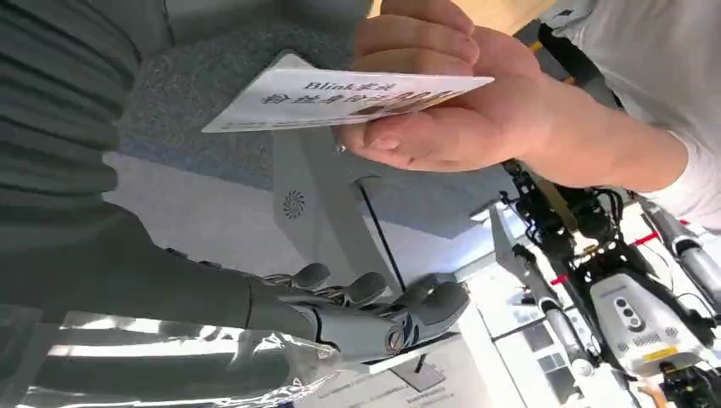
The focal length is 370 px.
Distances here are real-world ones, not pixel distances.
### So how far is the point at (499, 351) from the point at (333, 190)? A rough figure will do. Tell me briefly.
Somewhere around 17 feet.

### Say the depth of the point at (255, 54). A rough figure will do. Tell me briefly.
The depth is 4 feet.

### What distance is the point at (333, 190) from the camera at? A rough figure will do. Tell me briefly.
It's about 4 feet away.

